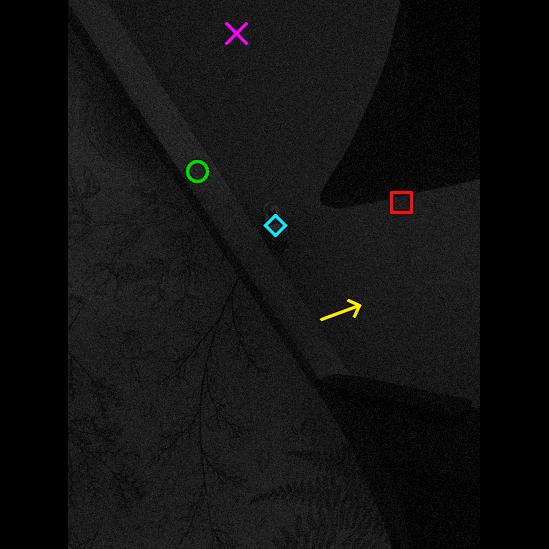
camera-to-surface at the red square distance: 19.7 cm
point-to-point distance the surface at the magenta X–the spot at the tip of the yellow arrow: 14.1 cm
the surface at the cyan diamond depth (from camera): 16.8 cm
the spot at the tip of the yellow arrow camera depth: 18.5 cm
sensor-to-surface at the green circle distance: 15.1 cm
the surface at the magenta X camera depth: 17.2 cm
